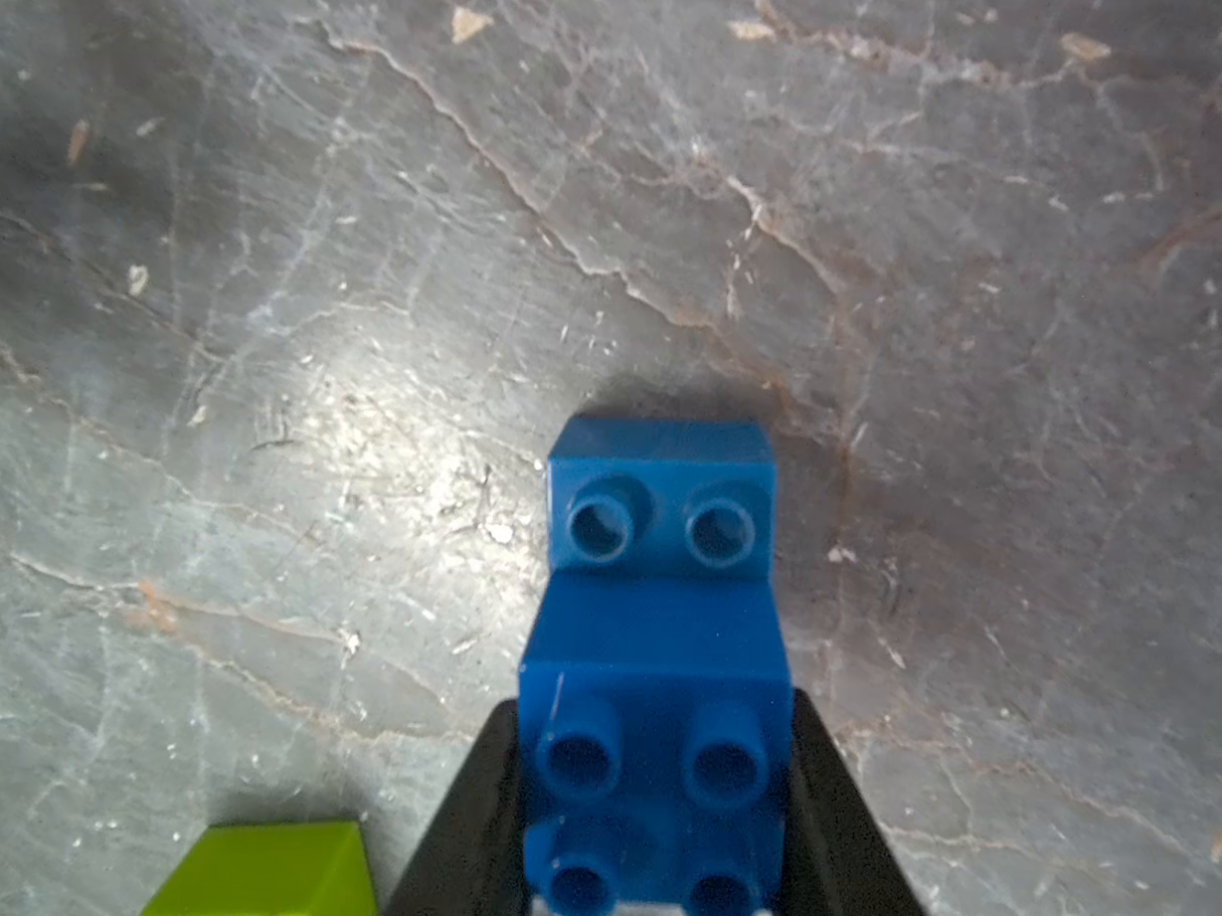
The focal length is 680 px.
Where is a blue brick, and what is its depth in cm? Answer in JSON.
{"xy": [656, 492], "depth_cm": 9.0}
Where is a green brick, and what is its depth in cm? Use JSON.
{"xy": [260, 910], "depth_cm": 11.4}
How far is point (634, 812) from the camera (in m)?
0.076
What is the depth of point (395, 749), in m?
0.126
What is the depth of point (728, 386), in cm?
10.9
